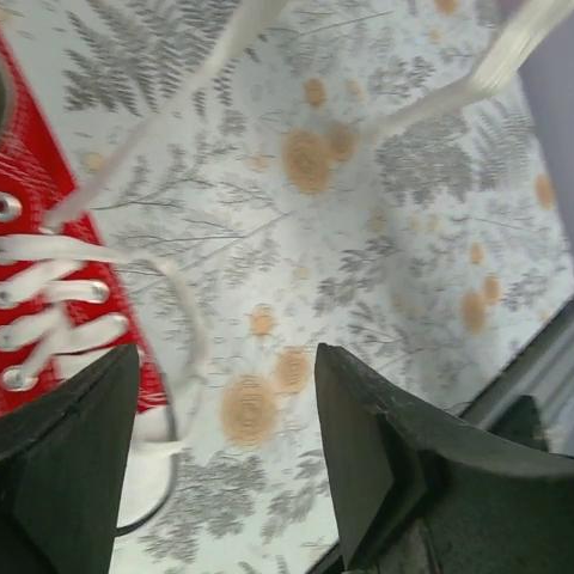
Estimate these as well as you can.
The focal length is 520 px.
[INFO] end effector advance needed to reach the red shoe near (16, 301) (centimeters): 3.2
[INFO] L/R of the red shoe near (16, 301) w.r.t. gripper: left
